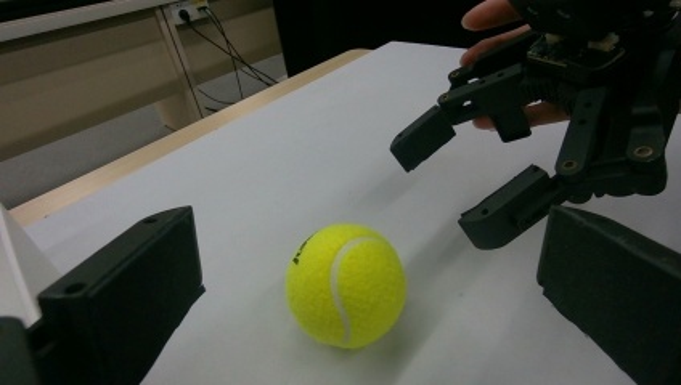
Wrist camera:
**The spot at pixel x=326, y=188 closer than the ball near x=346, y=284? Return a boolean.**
false

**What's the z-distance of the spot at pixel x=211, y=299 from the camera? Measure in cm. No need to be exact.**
24 centimetres

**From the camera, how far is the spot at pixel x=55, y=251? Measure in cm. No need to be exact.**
30 centimetres

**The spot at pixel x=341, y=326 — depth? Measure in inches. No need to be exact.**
7 inches

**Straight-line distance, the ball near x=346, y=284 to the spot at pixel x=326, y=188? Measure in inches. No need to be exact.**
7 inches

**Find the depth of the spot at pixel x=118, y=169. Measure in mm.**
442 millimetres

